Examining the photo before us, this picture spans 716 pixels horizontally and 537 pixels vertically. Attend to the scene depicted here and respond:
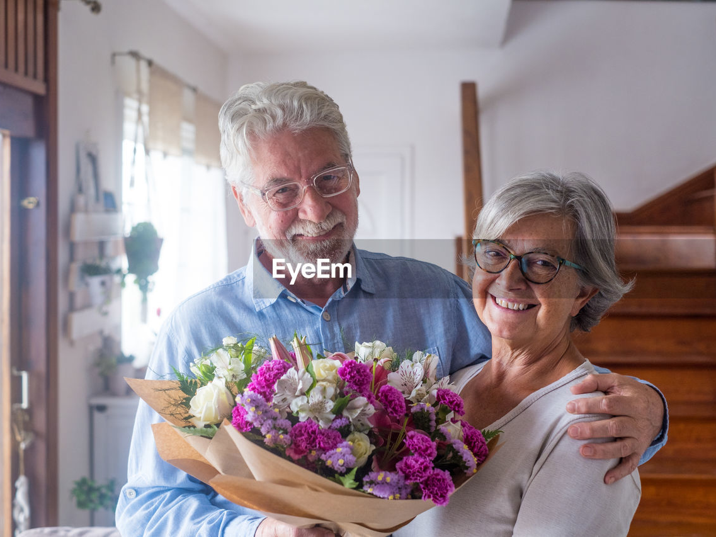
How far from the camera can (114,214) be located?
285cm

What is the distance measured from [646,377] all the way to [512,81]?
251cm

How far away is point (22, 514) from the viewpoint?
2.38 m

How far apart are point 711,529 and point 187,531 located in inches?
90.6

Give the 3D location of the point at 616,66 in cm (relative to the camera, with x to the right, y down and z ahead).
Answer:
(182, -142, 456)

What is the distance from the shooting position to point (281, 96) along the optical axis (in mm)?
1046

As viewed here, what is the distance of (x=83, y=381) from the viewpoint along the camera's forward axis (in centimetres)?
279

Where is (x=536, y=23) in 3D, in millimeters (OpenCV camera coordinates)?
(1266, -1733, 4591)

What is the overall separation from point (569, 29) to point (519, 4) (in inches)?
15.4

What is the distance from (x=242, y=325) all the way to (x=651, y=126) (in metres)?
4.26

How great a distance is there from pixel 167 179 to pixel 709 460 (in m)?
2.90

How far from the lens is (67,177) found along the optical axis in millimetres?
2609

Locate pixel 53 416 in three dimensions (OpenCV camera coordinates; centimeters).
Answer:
(-115, 56, 250)

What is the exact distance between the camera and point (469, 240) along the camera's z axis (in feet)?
4.40

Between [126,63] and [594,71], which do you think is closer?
[126,63]

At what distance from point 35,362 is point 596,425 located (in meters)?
2.20

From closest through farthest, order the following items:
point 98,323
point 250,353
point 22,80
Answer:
1. point 250,353
2. point 22,80
3. point 98,323

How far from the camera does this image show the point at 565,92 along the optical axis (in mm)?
4598

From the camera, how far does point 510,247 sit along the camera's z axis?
1.00m

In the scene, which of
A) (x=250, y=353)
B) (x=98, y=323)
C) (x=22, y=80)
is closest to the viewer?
(x=250, y=353)

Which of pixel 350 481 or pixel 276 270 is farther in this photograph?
pixel 276 270

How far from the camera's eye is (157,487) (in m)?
1.09

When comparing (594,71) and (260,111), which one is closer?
(260,111)
